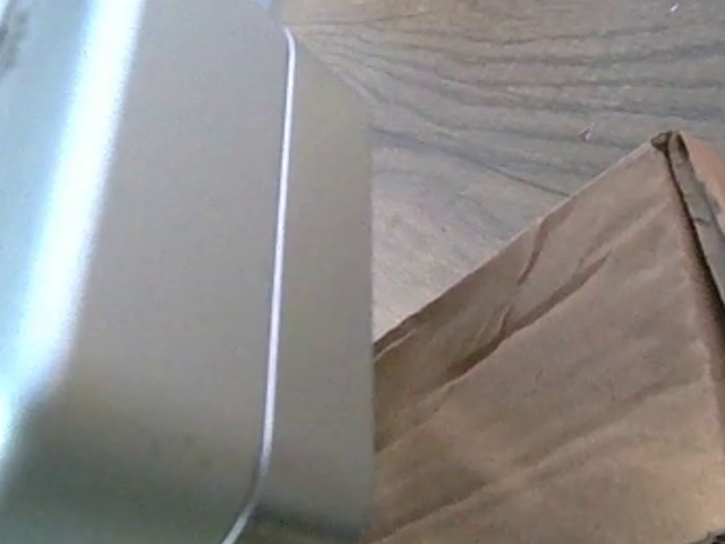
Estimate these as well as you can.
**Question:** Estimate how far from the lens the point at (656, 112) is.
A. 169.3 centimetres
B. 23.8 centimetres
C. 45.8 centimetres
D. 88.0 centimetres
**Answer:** B.

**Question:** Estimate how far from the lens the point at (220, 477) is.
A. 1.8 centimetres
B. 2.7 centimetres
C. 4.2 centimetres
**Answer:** C.

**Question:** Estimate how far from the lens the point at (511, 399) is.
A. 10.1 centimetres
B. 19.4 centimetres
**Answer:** A.

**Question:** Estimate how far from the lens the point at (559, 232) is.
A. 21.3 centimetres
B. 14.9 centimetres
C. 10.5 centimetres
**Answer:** C.

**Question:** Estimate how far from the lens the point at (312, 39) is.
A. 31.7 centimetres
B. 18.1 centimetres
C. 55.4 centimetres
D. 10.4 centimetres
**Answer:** C.

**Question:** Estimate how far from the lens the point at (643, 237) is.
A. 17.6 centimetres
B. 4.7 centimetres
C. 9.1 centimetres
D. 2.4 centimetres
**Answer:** C.

